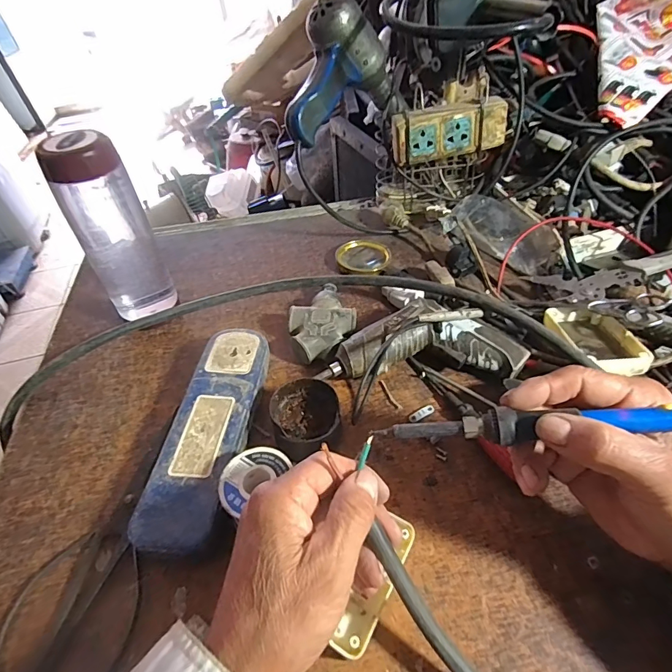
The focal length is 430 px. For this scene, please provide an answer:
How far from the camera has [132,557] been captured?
0.303 metres

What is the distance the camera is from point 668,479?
208 millimetres

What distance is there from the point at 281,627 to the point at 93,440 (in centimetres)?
26.5

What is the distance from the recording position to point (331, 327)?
1.383 feet

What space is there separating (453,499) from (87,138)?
1.361 ft

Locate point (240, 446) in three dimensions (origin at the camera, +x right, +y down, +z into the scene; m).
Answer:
(-0.076, 0.087, 0.338)

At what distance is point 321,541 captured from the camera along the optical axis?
217 mm

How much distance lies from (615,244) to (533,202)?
4.26 inches

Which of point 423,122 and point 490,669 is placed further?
point 423,122

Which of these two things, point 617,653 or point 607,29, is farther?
point 607,29

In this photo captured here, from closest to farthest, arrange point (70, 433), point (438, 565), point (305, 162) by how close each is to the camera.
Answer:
1. point (438, 565)
2. point (70, 433)
3. point (305, 162)

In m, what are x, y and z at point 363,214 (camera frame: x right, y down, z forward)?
(0.040, -0.173, 0.609)

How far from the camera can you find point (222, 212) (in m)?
1.871

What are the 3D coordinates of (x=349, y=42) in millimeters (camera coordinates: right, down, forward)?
(14, -309, 449)

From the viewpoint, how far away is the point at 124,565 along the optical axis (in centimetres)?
30.2

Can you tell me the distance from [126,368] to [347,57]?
0.399 metres

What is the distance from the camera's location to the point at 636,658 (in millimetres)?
261

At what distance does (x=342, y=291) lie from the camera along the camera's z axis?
1.633 ft

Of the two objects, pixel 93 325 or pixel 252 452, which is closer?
pixel 252 452

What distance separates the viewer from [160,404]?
39.9 centimetres

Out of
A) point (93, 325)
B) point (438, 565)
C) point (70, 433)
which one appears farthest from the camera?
point (93, 325)

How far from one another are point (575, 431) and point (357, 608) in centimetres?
18.0

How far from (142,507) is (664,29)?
0.869 metres
